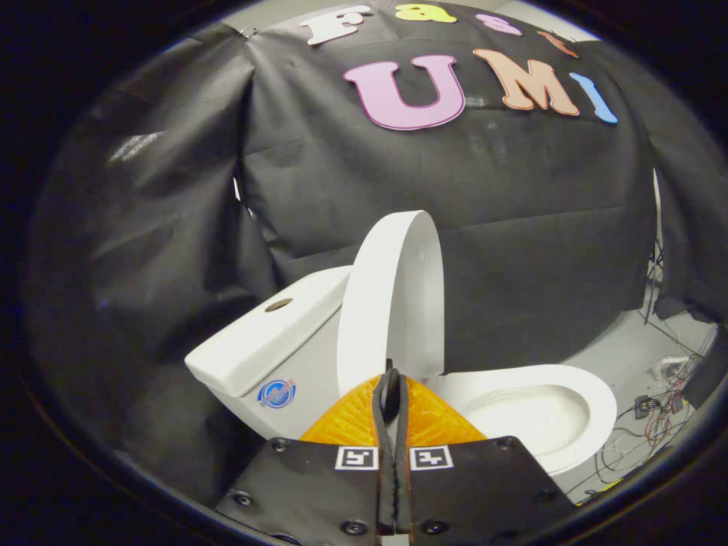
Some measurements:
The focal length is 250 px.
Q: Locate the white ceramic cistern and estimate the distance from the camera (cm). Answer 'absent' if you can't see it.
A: <271, 334>, 24.6 centimeters
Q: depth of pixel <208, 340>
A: 26.5 centimeters
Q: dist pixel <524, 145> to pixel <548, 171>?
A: 10.7 centimeters
